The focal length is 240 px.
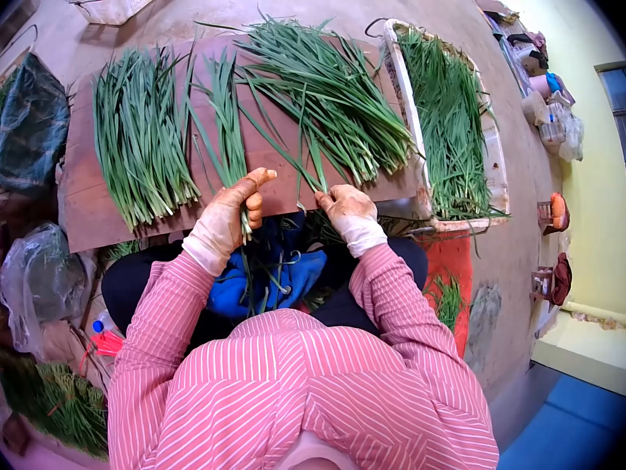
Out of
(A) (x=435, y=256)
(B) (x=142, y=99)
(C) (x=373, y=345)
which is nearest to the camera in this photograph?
(C) (x=373, y=345)

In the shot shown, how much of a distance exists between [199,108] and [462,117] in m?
0.81

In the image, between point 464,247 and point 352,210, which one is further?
point 464,247

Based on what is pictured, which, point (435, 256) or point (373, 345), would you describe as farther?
point (435, 256)

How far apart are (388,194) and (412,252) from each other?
142 mm

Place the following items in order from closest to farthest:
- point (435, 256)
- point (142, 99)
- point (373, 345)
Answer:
1. point (373, 345)
2. point (142, 99)
3. point (435, 256)

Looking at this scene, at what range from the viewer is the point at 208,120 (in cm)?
36.0

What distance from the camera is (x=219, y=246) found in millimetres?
287

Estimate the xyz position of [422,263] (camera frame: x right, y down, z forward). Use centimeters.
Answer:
(20.3, 5.1, 41.0)

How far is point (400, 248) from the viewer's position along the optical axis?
408mm

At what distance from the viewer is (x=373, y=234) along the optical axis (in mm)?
342

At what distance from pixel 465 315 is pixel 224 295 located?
1212mm

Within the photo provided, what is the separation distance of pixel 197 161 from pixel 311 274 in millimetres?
353

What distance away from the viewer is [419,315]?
0.31 metres

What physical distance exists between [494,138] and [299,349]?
3.083 ft

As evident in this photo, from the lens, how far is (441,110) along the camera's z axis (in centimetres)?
63.2

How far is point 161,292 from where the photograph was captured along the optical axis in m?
0.25

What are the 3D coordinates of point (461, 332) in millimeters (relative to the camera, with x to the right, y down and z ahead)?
(810, 523, 1043)

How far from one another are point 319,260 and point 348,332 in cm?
27.7

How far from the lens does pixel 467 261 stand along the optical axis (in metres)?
1.06

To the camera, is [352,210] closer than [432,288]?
Yes

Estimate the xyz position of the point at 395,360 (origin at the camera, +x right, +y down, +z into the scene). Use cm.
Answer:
(9.9, 14.7, 24.5)

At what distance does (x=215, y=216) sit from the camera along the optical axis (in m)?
0.28
